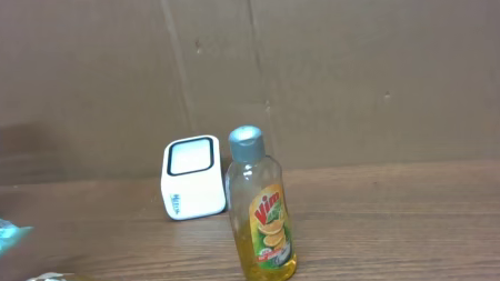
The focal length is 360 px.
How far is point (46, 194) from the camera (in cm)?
73.3
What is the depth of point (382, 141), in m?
0.582
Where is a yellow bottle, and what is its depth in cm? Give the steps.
Position in the image: (261, 226)
Edge pixels: (229, 212), (284, 202)
Apparent size = sqrt((284 - 229)^2 + (212 - 202)^2) = 56 px
True size: about 5.5 cm
Distance = focal length * true size / apparent size = 360 * 5.5 / 56 = 35.4 cm
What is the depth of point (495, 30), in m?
0.479
